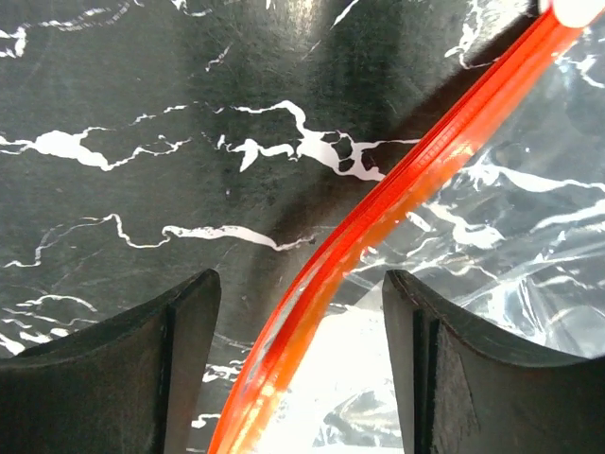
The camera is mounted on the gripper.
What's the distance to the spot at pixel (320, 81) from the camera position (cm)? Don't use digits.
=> Fourteen centimetres.
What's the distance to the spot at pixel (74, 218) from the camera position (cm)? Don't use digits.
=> Eighteen centimetres.
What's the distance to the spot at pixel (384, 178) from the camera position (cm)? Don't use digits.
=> Fifteen centimetres.
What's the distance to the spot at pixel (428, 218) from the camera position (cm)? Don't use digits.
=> Sixteen centimetres.
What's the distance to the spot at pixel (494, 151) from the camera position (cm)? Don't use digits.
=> Fourteen centimetres.
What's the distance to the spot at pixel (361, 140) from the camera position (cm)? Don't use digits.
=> Fifteen centimetres.
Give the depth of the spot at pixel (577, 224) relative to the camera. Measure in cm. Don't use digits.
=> Fifteen centimetres.
